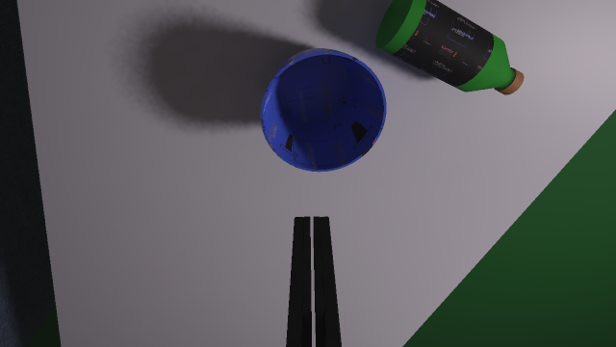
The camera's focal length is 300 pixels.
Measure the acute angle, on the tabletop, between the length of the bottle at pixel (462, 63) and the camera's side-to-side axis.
25 degrees
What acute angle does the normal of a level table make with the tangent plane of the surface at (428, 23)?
74 degrees
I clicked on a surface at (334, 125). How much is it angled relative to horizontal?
79 degrees
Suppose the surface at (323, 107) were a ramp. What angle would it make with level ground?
0 degrees
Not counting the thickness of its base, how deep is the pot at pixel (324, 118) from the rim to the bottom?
9.7 cm
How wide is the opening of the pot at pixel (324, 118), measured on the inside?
12.3 cm
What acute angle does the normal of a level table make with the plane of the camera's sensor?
57 degrees
